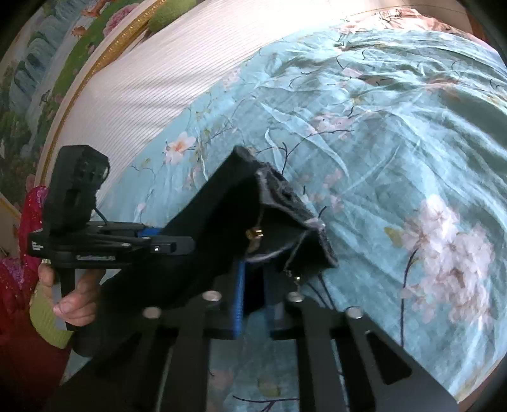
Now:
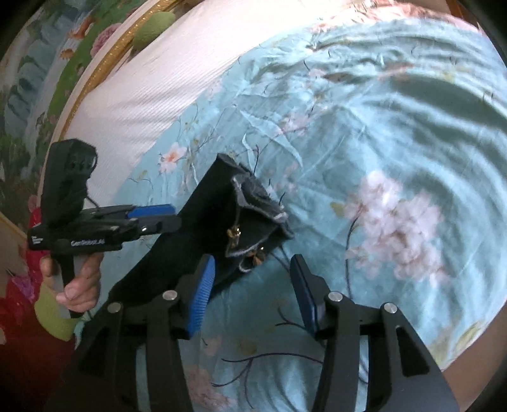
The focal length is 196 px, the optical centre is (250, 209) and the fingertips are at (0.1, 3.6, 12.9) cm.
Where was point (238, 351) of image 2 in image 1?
[255, 391]
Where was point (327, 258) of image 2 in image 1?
[380, 295]
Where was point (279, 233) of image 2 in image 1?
[317, 253]
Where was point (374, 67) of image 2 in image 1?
[415, 76]
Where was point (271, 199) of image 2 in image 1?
[306, 208]
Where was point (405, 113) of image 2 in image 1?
[458, 132]
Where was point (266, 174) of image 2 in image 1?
[298, 180]
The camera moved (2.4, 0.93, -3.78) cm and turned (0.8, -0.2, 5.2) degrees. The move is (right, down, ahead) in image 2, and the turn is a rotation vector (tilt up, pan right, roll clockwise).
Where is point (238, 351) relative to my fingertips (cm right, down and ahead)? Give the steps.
Match in image 1: (255, 391)
Lens distortion: too large to triangulate
Depth: about 12.1 cm
Right of the camera: about -1.0 cm
Down from the camera: about 11.0 cm
From the fingertips = (right, down, depth) - fingertips = (-1.0, 11.0, 12.1) - (0.1, 3.6, 12.9) = (-1.1, 7.4, -0.8) cm
Between the fingers? no
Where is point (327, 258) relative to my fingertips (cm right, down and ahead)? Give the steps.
Match in image 1: (380, 295)
Lens distortion: too large to triangulate
Depth: about 11.6 cm
Right of the camera: about 4.9 cm
Down from the camera: about 3.1 cm
From the fingertips = (right, down, depth) - fingertips = (4.9, 3.1, 11.6) - (0.1, 3.6, 12.9) = (4.8, -0.5, -1.3) cm
Between the fingers? maybe
